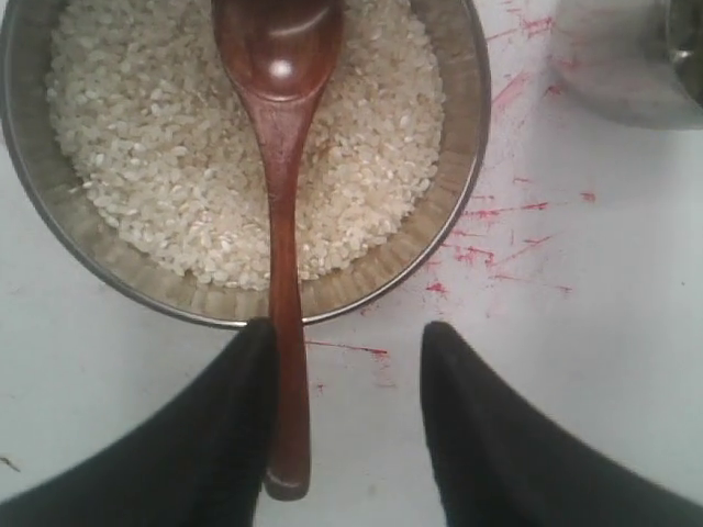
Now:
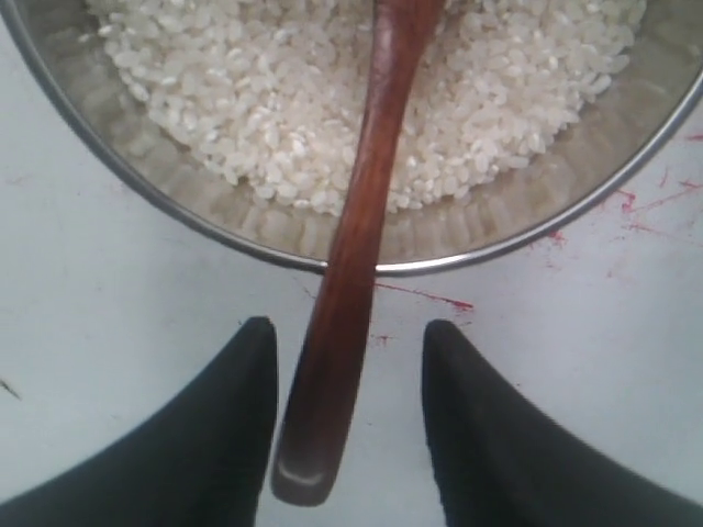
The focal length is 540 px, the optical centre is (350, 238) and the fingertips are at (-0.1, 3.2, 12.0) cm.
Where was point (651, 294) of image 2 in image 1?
[524, 328]
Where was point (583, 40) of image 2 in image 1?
[406, 159]
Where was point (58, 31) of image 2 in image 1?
[55, 186]
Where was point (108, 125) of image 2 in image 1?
[91, 245]
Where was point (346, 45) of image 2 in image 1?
[253, 175]
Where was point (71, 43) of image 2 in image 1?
[64, 193]
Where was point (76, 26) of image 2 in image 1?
[67, 183]
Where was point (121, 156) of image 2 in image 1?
[100, 264]
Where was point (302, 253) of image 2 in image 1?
[237, 319]
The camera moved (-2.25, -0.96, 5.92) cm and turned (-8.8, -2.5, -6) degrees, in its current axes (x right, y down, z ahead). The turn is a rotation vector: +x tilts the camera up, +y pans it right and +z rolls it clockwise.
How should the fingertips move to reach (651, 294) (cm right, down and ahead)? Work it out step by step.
Same point in image 1: (524, 328)
Lens distortion: small
With the camera's turn undone = (524, 328) rotated by (8.8, 2.5, 6) degrees = (541, 264)
Shift in x = 541 - 651 = -110 px
Pixels from centre = 541 - 350 = 191 px
Depth = (focal length * move right - pixels from centre * move ahead) / shift = (540 * (-2.25) - 191 * 5.92) / (-110) = (-1215 - 1130.72) / (-110) = -2345.72 / (-110) = 21.3 cm
Right of the camera = (x - centre x) * depth / focal length = (651 - 350) * 21.3 / 540 = 11.9 cm
Down from the camera = (y - centre y) * depth / focal length = (294 - 238) * 21.3 / 540 = 2.2 cm
Offset = (right, down, depth) - fingertips = (11.9, 2.2, 21.3) - (-0.1, 3.2, 12.0) = (12.0, -1.0, 9.3) cm
Would closing now pinch that exact spot? no
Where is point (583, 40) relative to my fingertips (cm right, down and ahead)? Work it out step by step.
Same point in image 1: (406, 159)
Lens distortion: small
With the camera's turn undone = (406, 159) rotated by (8.8, 2.5, 6) degrees = (445, 79)
Shift in x = 445 - 583 = -138 px
Pixels from centre = 445 - 350 = 95 px
Depth = (focal length * move right - pixels from centre * move ahead) / shift = (540 * (-2.25) - 95 * 5.92) / (-138) = (-1215 - 562.4) / (-138) = -1777.4 / (-138) = 12.9 cm
Right of the camera = (x - centre x) * depth / focal length = (583 - 350) * 12.9 / 540 = 5.6 cm
Down from the camera = (y - centre y) * depth / focal length = (40 - 238) * 12.9 / 540 = -4.7 cm
Offset = (right, down, depth) - fingertips = (5.6, -4.7, 12.9) - (-0.1, 3.2, 12.0) = (5.7, -7.9, 0.9) cm
Would closing now pinch that exact spot? no
